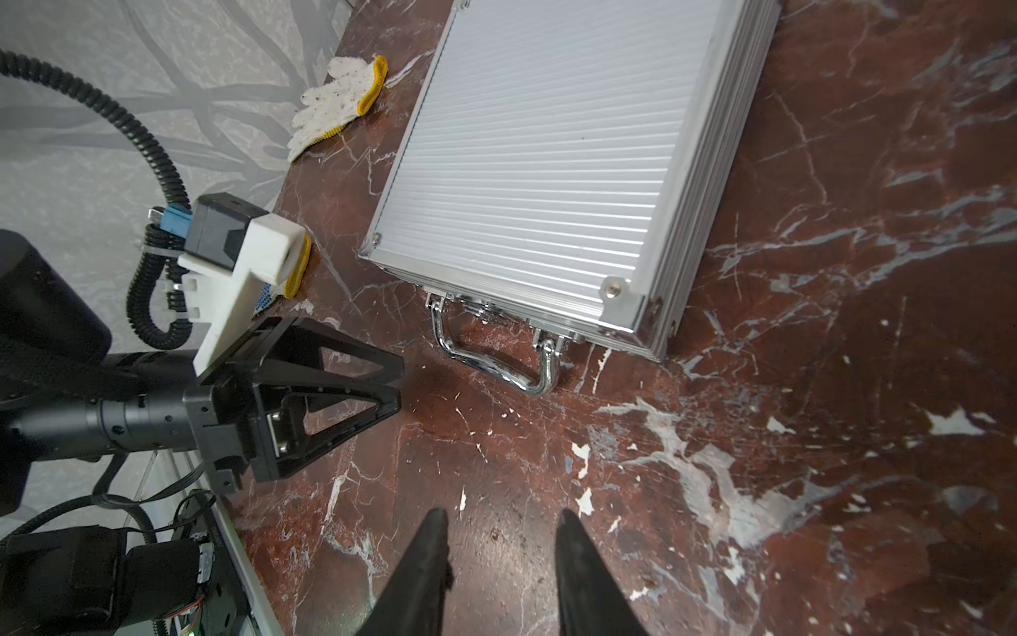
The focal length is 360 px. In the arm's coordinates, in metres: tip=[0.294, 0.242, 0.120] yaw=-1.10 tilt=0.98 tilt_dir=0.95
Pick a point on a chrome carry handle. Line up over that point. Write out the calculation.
Chrome carry handle: at (534, 387)
Where the gripper would land: (623, 497)
Offset right in the picture ≈ -0.042 m
Offset up in the picture ≈ 0.054 m
Picture right, in the arm's axes = (cos(yaw), sin(yaw)) = (cos(-1.10), sin(-1.10)) = (0.454, -0.891)
Picture up, in the arm's axes = (-sin(yaw), cos(yaw)) = (0.891, 0.454)
Move = offset right * picture right + offset up * picture up = -0.042 * (0.454, -0.891) + 0.054 * (0.891, 0.454) = (0.029, 0.062) m
Goal = tip + move = (0.294, 0.242) + (0.029, 0.062) = (0.323, 0.304) m
Distance to move = sqrt(0.029^2 + 0.062^2) = 0.068 m
Lined up already (within 0.02 m)? 0.068 >= 0.02, so no
